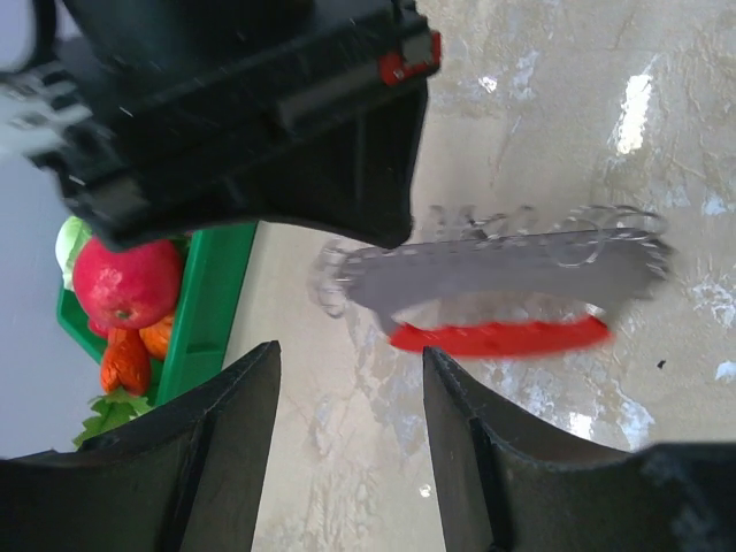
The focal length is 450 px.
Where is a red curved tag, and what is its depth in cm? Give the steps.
Pixel: (495, 339)
Edge pixels: (500, 324), (501, 357)
Size in pixels = sqrt((501 - 500)**2 + (357 - 324)**2) = 33 px
Physical size ~ 1.9 cm
Distance from the camera = focal length * physical size / size in pixels = 450 * 1.9 / 33 = 25.9 cm
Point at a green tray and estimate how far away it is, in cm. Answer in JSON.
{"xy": [219, 258], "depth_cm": 37.5}
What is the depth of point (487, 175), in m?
0.278
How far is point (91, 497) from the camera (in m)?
0.048
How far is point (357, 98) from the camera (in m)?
0.113
